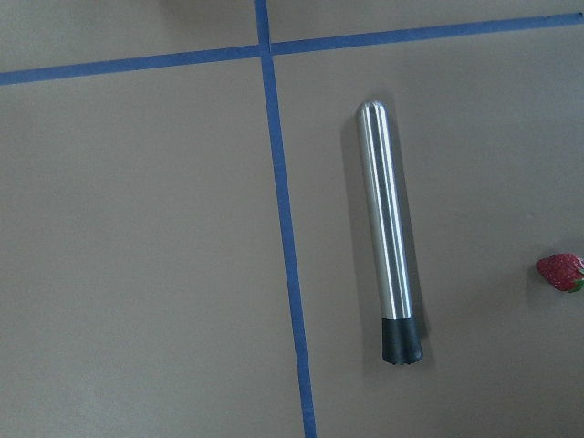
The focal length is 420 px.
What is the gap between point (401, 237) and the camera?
337 millimetres

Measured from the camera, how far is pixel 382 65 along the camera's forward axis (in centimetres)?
34.8

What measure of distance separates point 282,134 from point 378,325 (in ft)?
0.580

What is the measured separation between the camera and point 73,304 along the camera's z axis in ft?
1.136

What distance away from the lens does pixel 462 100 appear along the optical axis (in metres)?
0.351

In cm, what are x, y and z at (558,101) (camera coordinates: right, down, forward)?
(22.2, -10.0, 35.3)

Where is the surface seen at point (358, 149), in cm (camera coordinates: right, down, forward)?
(5.4, -6.0, 34.9)

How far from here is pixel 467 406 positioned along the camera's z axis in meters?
0.358

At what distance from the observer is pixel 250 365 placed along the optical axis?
352 millimetres

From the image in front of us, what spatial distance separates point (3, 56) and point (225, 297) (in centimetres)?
26.5

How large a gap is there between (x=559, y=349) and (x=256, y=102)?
12.93 inches

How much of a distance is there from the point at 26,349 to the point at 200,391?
0.146 meters

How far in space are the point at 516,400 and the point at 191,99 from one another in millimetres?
371

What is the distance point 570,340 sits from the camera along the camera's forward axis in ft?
1.178

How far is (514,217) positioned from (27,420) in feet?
1.434

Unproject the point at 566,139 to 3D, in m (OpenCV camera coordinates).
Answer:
(0.229, -0.069, 0.354)

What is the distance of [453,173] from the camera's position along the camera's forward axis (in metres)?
0.352

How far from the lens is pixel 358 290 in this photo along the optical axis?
0.353m
